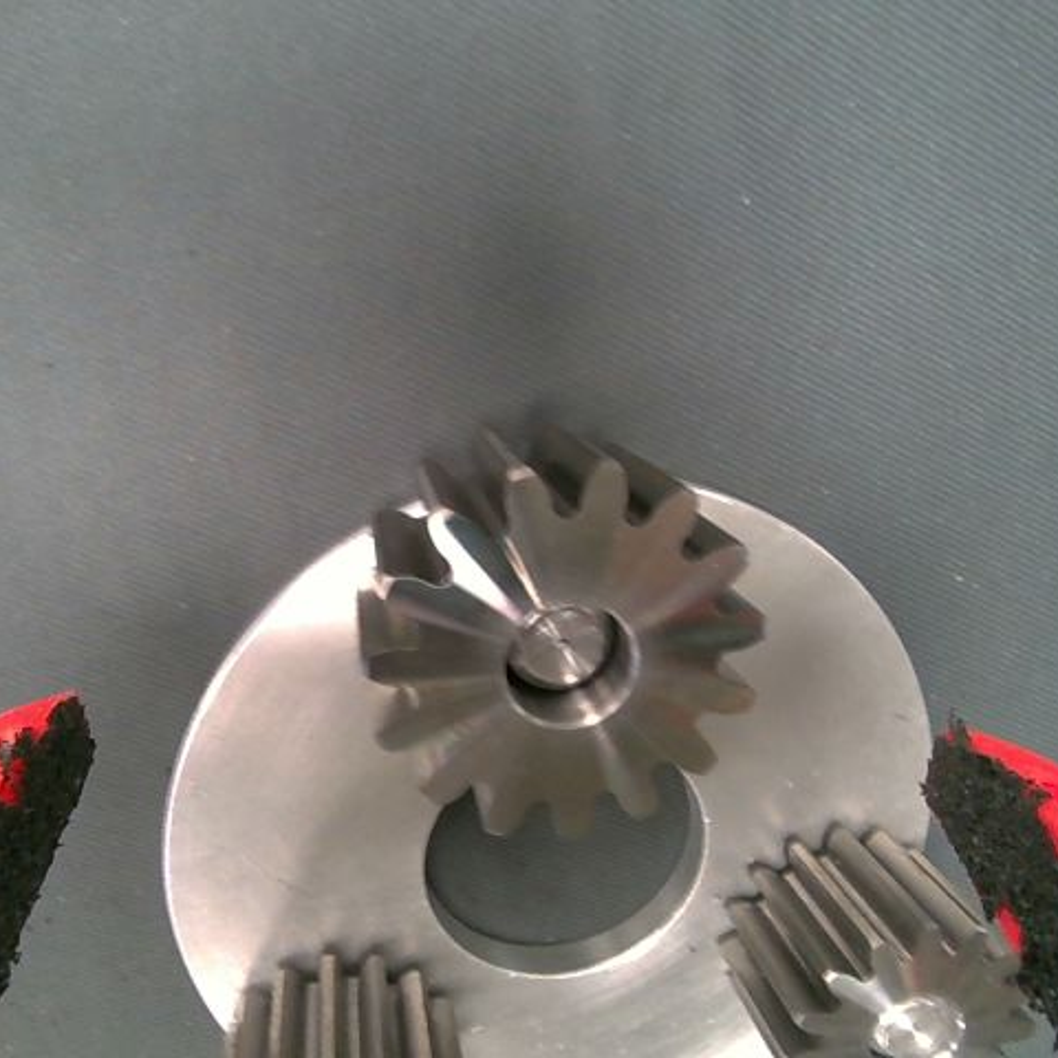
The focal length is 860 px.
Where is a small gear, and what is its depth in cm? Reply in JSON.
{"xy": [554, 616], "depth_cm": 10.7}
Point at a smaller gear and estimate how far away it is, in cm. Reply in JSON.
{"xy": [327, 1015], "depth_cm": 13.7}
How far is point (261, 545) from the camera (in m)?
0.14
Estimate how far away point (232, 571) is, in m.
0.14
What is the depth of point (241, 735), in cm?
13.4
